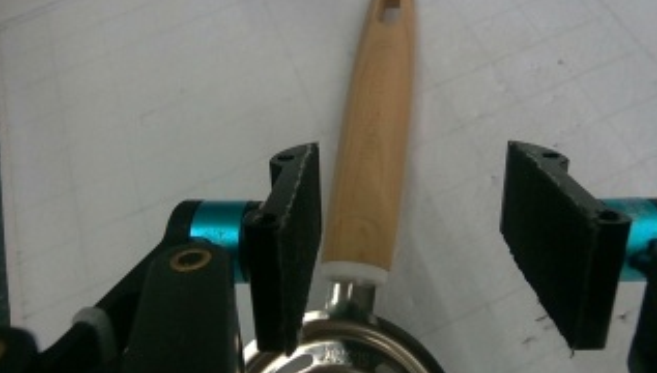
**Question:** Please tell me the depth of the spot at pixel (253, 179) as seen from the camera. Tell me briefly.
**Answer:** 16.8cm or so.

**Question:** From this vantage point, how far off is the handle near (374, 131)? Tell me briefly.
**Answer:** Depth: 15.0cm.

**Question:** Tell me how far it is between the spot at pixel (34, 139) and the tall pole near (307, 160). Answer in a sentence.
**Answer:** This image doesn't seem to have a tall pole in it.

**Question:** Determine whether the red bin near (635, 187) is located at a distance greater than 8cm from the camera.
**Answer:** I can't spot any red bin.

